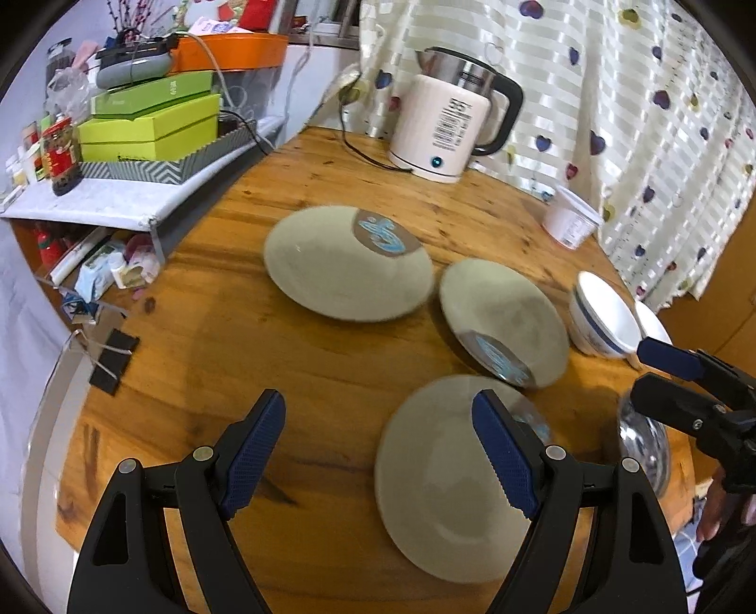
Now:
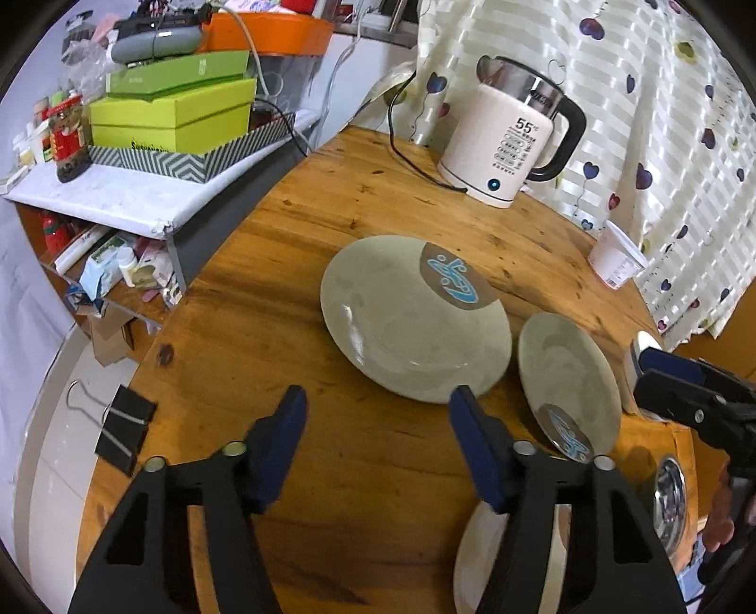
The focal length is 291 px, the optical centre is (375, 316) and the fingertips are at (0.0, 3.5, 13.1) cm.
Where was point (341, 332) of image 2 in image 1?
[282, 278]
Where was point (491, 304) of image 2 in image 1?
[415, 252]
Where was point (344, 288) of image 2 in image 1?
[285, 247]
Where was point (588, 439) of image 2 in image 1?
[527, 367]
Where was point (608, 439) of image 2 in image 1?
[554, 370]
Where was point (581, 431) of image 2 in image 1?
[520, 360]
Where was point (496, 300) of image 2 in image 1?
[420, 248]
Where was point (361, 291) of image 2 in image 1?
[299, 248]
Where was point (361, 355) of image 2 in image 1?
[298, 292]
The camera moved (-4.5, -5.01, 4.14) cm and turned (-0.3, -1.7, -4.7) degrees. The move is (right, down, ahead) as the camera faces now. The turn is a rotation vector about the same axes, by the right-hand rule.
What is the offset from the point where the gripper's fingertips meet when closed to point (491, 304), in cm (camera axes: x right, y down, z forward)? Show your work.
Same point in image 1: (415, 252)
Lens distortion: too large to triangulate
Estimated depth ~ 23.3 cm
Right of the camera ~ 9.8 cm
Down from the camera ~ -1.0 cm
Offset = (right, down, depth) - fingertips = (9.8, -1.0, 23.3) - (0.0, 3.5, 13.1) = (9.8, -4.5, 10.2) cm
Would closing now pinch that exact spot? no
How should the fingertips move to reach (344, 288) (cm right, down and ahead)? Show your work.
Same point in image 1: (285, 247)
Lens distortion: too large to triangulate
Estimated depth ~ 20.0 cm
Right of the camera = (x - centre x) * depth / focal length = (344 - 375) * 20.0 / 291 = -2.1 cm
Down from the camera = (y - centre y) * depth / focal length = (288 - 316) * 20.0 / 291 = -1.9 cm
Offset = (right, down, depth) - fingertips = (-2.1, -1.9, 20.0) - (0.0, 3.5, 13.1) = (-2.1, -5.4, 6.9) cm
Would closing now pinch that exact spot? no
